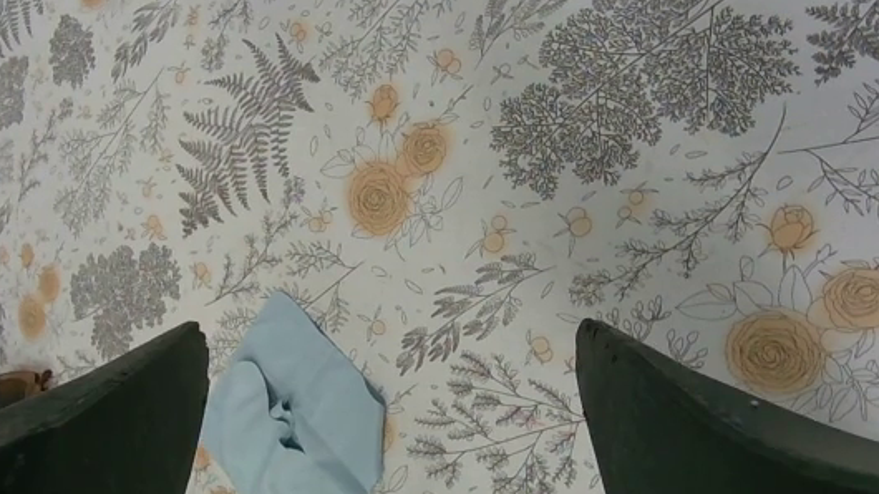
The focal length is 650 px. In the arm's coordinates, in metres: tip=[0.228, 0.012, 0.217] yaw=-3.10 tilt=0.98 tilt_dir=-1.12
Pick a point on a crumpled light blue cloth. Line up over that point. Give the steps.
Crumpled light blue cloth: pixel (289, 426)
Going straight down, the gripper lands at: (603, 292)
Offset right in the image ≈ -0.197 m
Offset up in the image ≈ -0.091 m
Image right, in the arm's axes = (cos(yaw), sin(yaw)) = (cos(-3.10), sin(-3.10)) = (-0.999, -0.042)
Image up, in the arm's axes = (-sin(yaw), cos(yaw)) = (0.042, -0.999)
Move = offset right × image right + offset up × image up = -0.197 × (-0.999, -0.042) + (-0.091) × (0.042, -0.999) = (0.193, 0.099) m
Target = tip + move = (0.228, 0.012) + (0.193, 0.099) = (0.421, 0.111) m
Distance to move = √(0.193² + 0.099²) = 0.217 m
Lined up before moving (within 0.02 m)? 0.217 ≥ 0.02, so no
